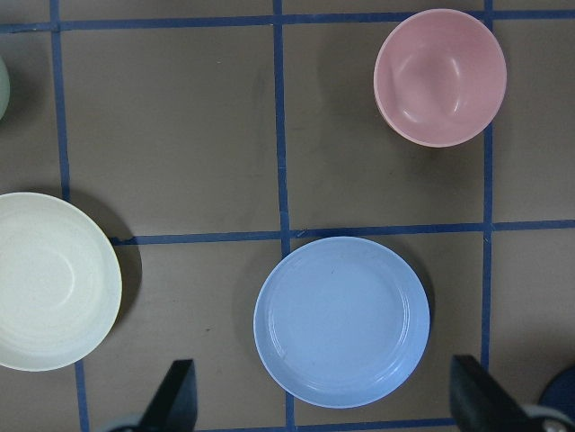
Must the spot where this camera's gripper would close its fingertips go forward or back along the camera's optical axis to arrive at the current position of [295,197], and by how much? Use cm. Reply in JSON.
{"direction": "forward", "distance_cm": 32.3}

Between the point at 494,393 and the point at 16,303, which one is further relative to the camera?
the point at 16,303

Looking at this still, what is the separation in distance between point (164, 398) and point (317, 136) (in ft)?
1.282

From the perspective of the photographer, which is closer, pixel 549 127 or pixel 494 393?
pixel 494 393

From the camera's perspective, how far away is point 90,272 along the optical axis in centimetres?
47.3

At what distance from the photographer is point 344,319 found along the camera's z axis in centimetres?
49.4

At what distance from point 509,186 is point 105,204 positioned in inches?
18.56

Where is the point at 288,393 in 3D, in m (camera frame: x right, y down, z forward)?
(-0.005, 0.218, 0.503)

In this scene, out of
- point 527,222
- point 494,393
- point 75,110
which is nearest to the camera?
point 494,393

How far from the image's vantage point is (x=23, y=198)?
1.460 feet

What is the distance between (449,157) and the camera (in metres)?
0.484

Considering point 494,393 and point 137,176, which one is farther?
point 137,176

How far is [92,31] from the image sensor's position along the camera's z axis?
458 mm

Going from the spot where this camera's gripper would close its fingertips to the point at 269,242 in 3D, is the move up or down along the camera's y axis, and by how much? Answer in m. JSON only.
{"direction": "up", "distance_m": 0.026}

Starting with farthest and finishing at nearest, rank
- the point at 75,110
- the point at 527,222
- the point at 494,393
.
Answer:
the point at 527,222 > the point at 75,110 > the point at 494,393

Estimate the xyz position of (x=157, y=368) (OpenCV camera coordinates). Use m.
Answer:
(-0.161, 0.185, 0.494)

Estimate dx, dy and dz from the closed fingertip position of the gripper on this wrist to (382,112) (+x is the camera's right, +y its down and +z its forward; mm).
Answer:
(82, -165, 270)

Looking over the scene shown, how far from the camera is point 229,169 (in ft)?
1.564

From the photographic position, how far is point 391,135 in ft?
1.574

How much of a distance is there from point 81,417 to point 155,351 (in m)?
0.122

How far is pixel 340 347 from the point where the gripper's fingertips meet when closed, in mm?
355

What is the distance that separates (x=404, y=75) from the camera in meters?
0.464

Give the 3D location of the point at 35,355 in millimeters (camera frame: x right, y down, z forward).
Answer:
(-296, 163, 474)

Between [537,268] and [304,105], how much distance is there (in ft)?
1.120

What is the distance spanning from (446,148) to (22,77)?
1.596ft

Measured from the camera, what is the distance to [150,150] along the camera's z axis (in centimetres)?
47.2

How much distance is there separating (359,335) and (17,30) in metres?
0.520
